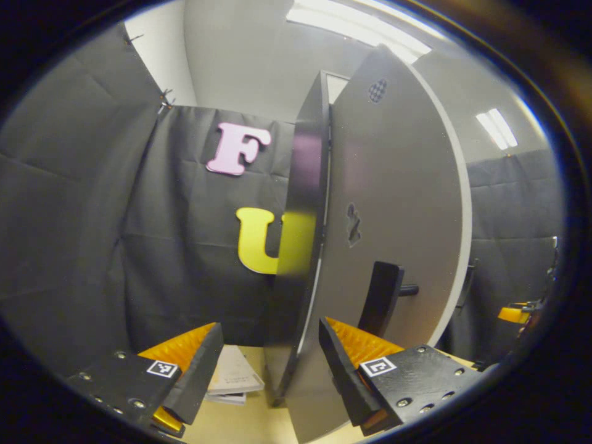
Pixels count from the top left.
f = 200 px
Q1. dist the surface at [218, 254] to the surface at [150, 164], in cm?
A1. 63.8

Q2. The surface at [150, 164] and the surface at [201, 351]: which of them is farther from the lens?
A2. surface at [150, 164]

Q3. Depth to the surface at [335, 147], please. (in cm)
A3. 40.3

Q4. camera distance: the surface at [292, 372] less than the surface at [182, 232]?
A4. Yep

